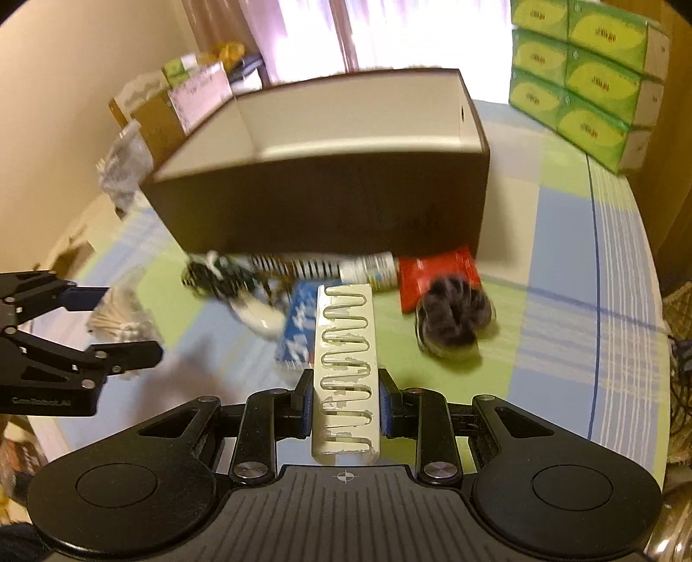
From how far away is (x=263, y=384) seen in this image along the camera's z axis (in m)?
0.259

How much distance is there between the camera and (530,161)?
347 millimetres

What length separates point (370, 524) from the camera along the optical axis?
0.044 meters

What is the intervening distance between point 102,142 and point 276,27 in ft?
3.481

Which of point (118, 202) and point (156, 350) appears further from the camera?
point (118, 202)

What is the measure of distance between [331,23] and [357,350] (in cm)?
156.9

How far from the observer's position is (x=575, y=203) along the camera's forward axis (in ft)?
0.953

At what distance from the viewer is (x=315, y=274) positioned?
0.959 ft

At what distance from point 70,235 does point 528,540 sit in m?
1.772

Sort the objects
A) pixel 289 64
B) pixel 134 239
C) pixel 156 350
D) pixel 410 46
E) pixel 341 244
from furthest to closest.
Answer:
pixel 289 64
pixel 410 46
pixel 134 239
pixel 341 244
pixel 156 350

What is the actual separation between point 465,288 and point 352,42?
142.8 centimetres

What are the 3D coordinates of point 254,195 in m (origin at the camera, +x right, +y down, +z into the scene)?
(-0.080, -0.095, 0.278)

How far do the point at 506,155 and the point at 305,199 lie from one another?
287mm

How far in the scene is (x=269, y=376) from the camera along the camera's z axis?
0.862ft

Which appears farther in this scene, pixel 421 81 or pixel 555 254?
pixel 421 81

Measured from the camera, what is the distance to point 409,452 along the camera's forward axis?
17.9 centimetres

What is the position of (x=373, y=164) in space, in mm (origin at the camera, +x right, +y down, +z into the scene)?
(24, -102, 227)

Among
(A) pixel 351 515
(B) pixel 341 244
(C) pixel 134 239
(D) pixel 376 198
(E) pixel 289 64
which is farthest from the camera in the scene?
(E) pixel 289 64

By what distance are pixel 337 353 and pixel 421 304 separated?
0.117 m

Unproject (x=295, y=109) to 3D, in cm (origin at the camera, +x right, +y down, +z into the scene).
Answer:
(-6.9, -28.4, 41.9)

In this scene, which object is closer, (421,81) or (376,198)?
(376,198)

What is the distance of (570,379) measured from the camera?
0.193m

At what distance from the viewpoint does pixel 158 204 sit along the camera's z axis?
300mm
